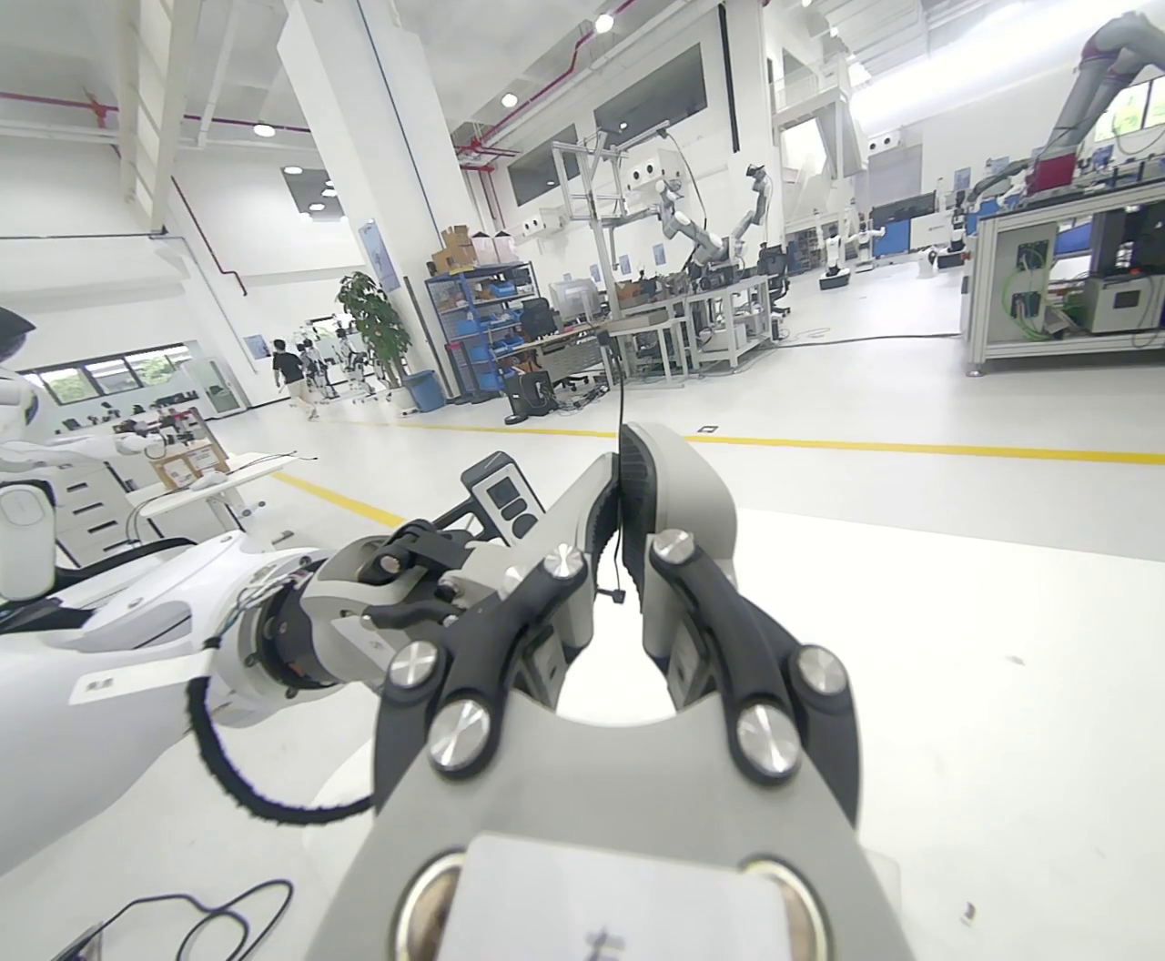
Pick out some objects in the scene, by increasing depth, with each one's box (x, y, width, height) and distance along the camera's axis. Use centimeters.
cardboard box: [154, 440, 74, 50]; 205.6 cm
computer monitor: [551, 278, 49, 42]; 445.2 cm
cardboard box: [616, 281, 26, 21]; 456.5 cm
cardboard box: [441, 225, 31, 23]; 479.3 cm
cardboard box: [471, 233, 29, 32]; 496.5 cm
green potted plant: [336, 271, 75, 116]; 504.2 cm
blue metal shelf: [426, 262, 114, 133]; 507.6 cm
cardboard box: [493, 232, 27, 32]; 513.2 cm
blue trash bin: [404, 369, 41, 43]; 520.6 cm

